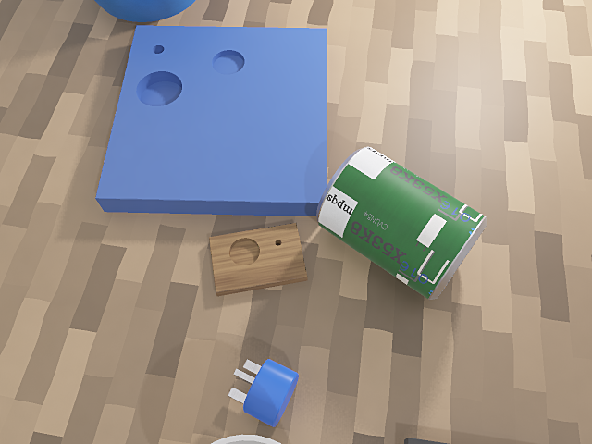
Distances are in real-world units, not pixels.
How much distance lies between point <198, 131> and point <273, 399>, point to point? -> approximately 24.0 centimeters
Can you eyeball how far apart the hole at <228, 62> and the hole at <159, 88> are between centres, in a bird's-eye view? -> approximately 7.0 centimeters
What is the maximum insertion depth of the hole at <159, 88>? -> approximately 1.4 centimeters
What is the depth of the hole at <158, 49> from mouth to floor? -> approximately 0.8 centimeters
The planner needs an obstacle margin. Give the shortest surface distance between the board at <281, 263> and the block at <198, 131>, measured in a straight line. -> approximately 1.0 centimeters
